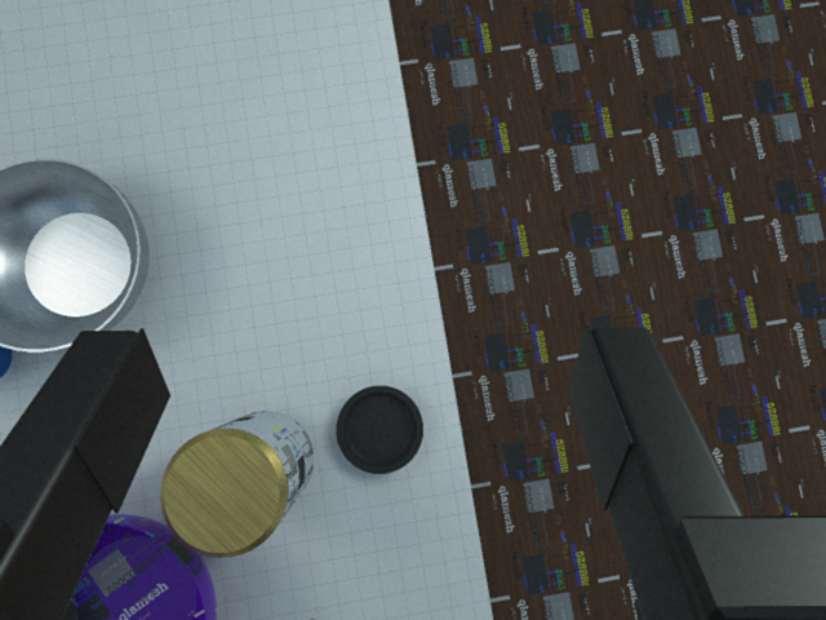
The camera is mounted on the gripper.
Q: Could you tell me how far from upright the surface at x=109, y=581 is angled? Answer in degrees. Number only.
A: 90
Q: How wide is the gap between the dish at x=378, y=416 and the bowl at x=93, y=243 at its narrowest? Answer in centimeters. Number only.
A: 17.0
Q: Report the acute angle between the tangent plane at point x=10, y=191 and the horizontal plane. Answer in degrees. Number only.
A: 68
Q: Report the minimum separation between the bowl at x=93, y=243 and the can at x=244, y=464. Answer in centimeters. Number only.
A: 10.7
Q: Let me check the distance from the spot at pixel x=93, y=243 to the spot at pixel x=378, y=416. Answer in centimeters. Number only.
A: 26.2
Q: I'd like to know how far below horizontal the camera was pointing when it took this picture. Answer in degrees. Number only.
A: 85
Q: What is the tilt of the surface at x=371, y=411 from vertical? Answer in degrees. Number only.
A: 90
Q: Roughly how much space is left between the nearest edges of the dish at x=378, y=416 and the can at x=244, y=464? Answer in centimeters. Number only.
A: 2.0
